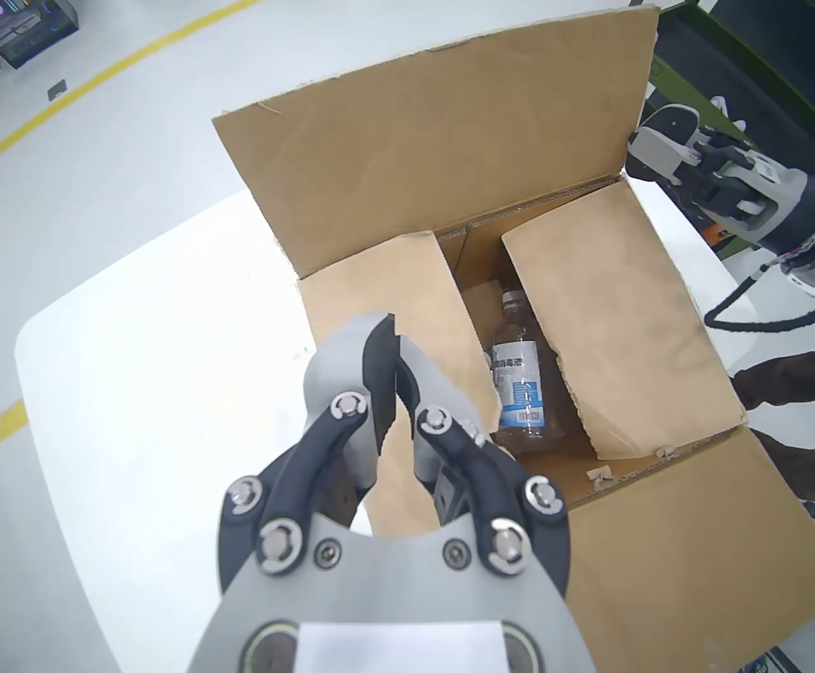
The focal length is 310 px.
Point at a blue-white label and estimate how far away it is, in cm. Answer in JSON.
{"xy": [516, 372], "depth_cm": 32.4}
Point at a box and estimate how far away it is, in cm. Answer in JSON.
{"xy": [403, 183], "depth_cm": 21.9}
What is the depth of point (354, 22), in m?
1.35
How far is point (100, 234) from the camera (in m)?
1.14
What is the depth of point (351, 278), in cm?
25.8
